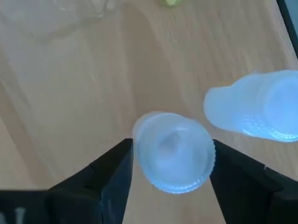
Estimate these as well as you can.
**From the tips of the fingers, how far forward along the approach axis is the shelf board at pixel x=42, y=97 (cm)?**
The gripper's remaining advance to be level with the shelf board at pixel x=42, y=97 is 3.2 centimeters.

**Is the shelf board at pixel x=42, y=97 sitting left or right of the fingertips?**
To center on the shelf board at pixel x=42, y=97, the arm must translate left.

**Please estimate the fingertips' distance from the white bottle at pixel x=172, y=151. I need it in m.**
The gap between the jaw tips and the white bottle at pixel x=172, y=151 is about 0.018 meters.

